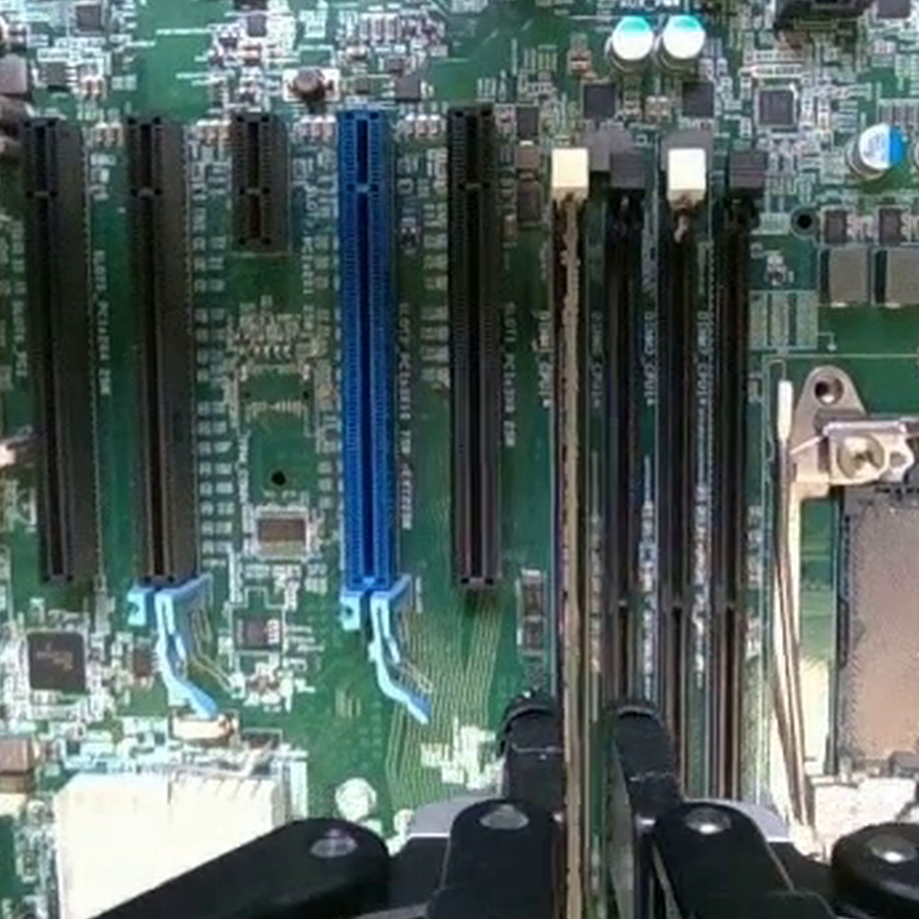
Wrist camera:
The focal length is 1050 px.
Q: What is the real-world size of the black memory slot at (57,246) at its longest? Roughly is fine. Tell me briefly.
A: About 3 inches.
